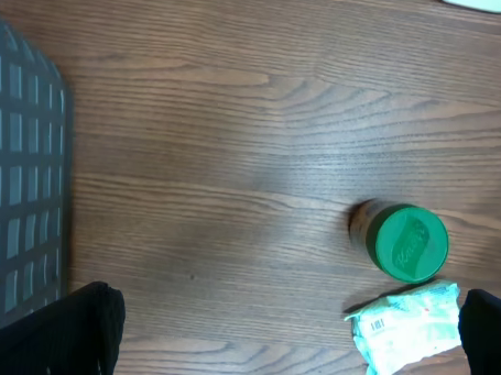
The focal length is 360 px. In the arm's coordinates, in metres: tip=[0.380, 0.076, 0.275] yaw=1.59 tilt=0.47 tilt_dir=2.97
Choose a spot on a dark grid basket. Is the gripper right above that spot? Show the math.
Dark grid basket: at (2, 90)
Going straight down, the gripper lands at: (261, 210)
Gap right in the image: about -0.169 m
Gap up in the image: about 0.087 m
Image right, in the arm's axes = (cos(yaw), sin(yaw)) = (cos(1.59), sin(1.59)) = (-0.019, 1.000)
Image up, in the arm's axes = (-sin(yaw), cos(yaw)) = (-1.000, -0.019)
Move = gap right * image right + gap up * image up = -0.169 * (-0.019, 1.000) + 0.087 * (-1.000, -0.019) = (-0.084, -0.171) m
Target = tip + move = (0.380, 0.076) + (-0.084, -0.171) = (0.296, -0.095) m
Distance to move = sqrt((-0.084)^2 + (-0.171)^2) = 0.191 m
Lined up (within 0.02 m)? 0.191 >= 0.02, so no
